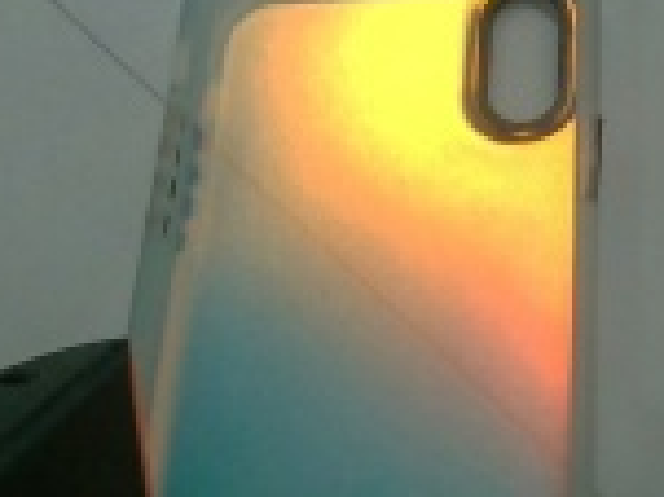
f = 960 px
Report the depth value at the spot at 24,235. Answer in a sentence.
I'd estimate 183 millimetres.
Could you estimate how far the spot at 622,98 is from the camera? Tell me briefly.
Estimated at 161 millimetres.
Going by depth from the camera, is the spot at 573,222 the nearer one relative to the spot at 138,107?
Yes
